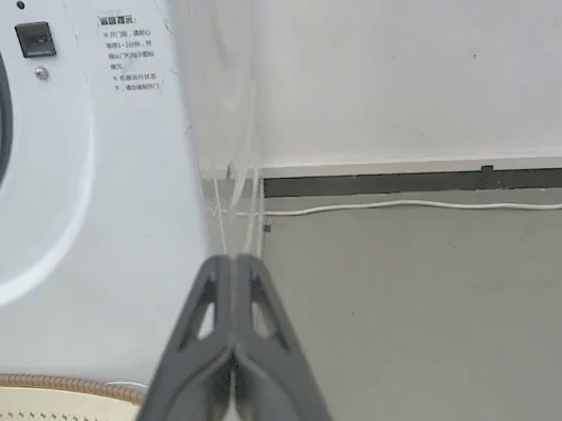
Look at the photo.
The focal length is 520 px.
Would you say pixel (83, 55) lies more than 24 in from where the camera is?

No.

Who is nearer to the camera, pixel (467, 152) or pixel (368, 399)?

Pixel (368, 399), I think.

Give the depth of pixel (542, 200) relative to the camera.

It's about 37.4 in away.

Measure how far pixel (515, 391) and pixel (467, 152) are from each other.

17.0 in or so.

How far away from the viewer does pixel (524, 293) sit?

About 30.9 in.

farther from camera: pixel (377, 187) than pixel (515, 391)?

Yes.

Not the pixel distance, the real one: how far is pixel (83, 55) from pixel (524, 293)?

It comes to 27.5 in.

